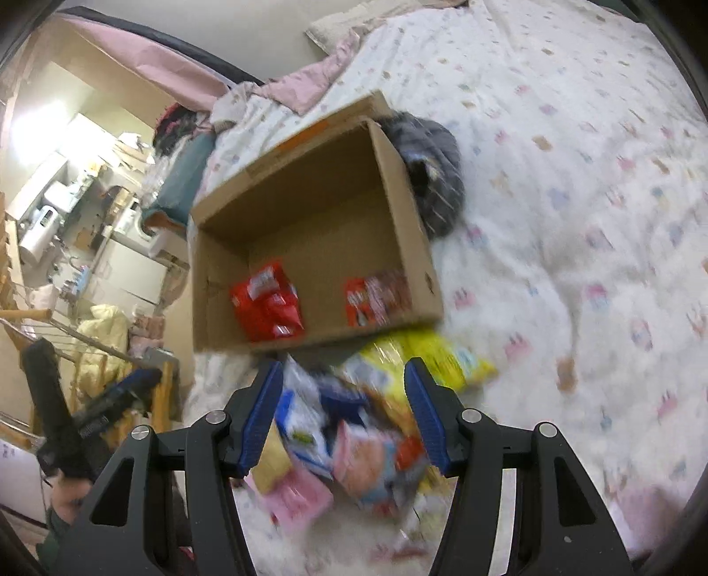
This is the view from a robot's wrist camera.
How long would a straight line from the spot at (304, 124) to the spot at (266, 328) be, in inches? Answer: 21.7 inches
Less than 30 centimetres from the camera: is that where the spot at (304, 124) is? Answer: no
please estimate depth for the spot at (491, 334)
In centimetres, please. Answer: 20.3 centimetres
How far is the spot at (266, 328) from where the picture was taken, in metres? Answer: 0.340 metres
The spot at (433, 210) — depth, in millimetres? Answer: 256 millimetres
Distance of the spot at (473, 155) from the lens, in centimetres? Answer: 27.4 centimetres
